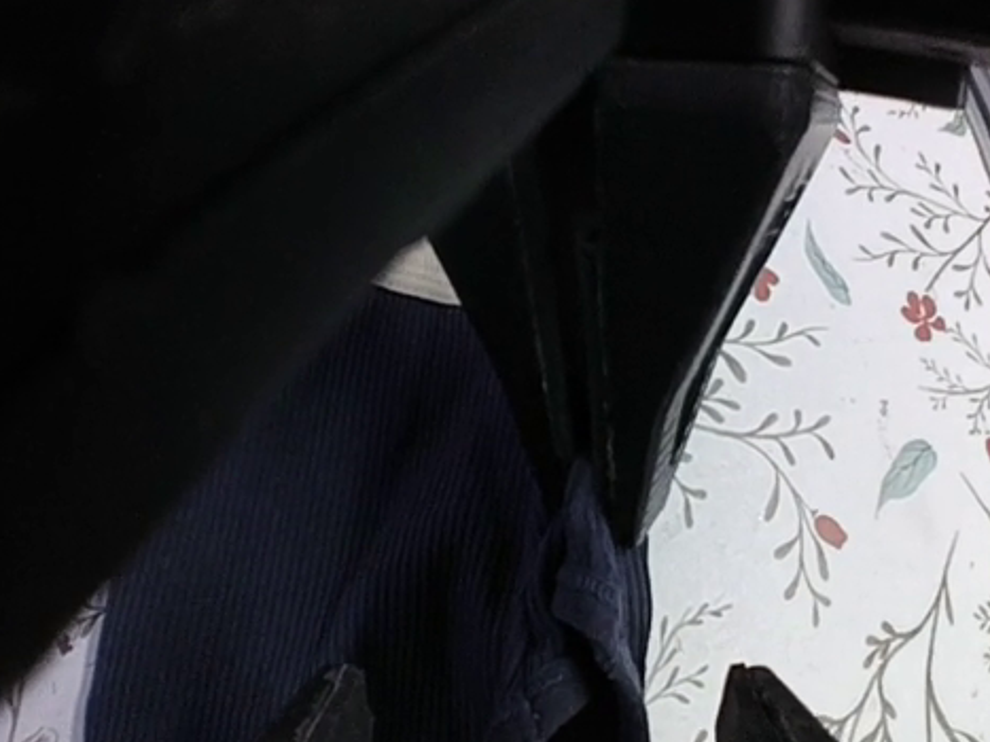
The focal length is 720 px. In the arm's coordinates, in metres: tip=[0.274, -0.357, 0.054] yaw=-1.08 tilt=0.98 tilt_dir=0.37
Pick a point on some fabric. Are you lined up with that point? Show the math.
Fabric: pixel (369, 531)
Spot straight below the gripper: (542, 697)
Offset right in the image ≈ -0.029 m
Offset up in the image ≈ 0.036 m
Image right, in the arm's axes = (cos(yaw), sin(yaw)) = (cos(-1.08), sin(-1.08)) = (0.471, -0.882)
Image up, in the arm's axes = (-sin(yaw), cos(yaw)) = (0.882, 0.471)
Move = offset right × image right + offset up × image up = -0.029 × (0.471, -0.882) + 0.036 × (0.882, 0.471) = (0.018, 0.043) m
New position = tip + move = (0.274, -0.357) + (0.018, 0.043) = (0.292, -0.314) m
Distance to move = √(0.018² + 0.043²) = 0.047 m
Lined up (within 0.02 m)? 0.047 ≥ 0.02, so no
